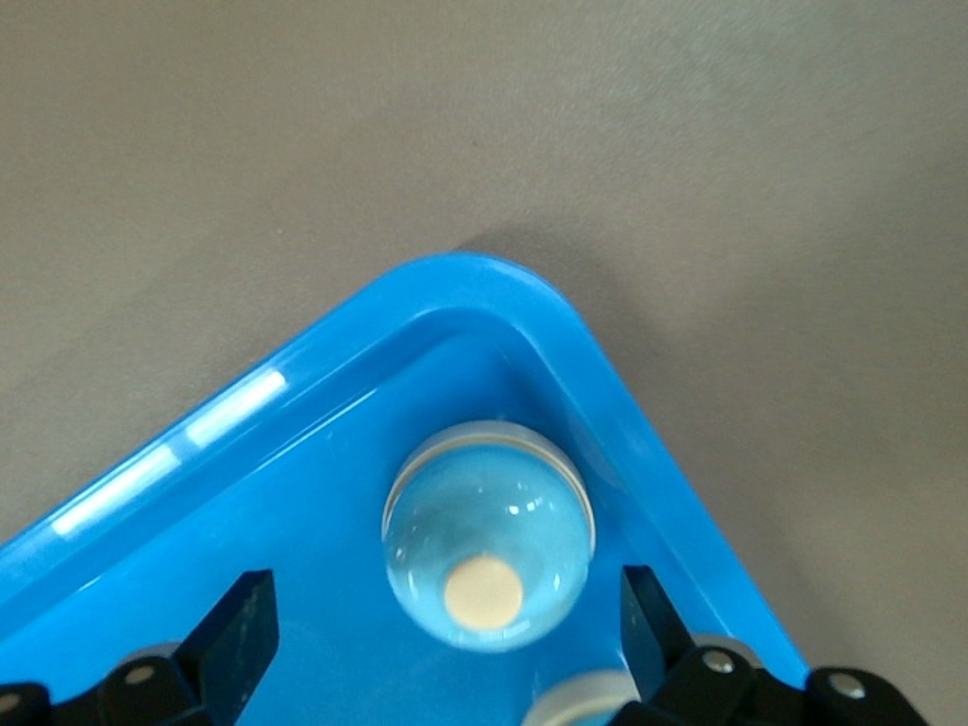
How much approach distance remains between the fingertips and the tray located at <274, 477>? I'd say 0.026 metres.
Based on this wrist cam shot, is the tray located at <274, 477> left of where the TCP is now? yep
